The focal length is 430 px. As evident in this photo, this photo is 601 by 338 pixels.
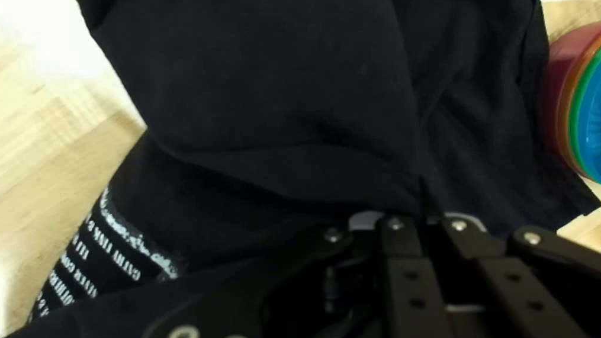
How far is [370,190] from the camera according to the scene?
0.159 metres

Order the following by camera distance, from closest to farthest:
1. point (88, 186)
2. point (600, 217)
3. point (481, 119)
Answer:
point (88, 186), point (481, 119), point (600, 217)

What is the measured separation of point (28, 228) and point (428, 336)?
0.279 metres

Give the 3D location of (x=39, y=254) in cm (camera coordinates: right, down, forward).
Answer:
(-16.4, 5.4, 28.6)

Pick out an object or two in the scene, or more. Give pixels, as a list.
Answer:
- white-lettered black shirt [277, 77]

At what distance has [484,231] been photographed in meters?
0.122

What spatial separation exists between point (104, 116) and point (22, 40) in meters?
0.056

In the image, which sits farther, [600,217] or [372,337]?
[600,217]

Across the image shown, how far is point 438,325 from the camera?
0.255 ft

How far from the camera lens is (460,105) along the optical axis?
0.318m

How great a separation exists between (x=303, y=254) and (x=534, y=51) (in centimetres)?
28.5

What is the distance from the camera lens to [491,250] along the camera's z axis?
0.112 m

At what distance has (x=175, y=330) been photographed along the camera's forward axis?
87 mm

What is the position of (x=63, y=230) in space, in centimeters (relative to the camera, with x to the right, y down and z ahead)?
(-14.9, 3.9, 28.4)

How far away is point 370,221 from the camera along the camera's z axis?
0.142 m

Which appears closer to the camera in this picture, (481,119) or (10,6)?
(10,6)

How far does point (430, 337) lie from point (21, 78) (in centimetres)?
26.3

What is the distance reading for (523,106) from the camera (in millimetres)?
322
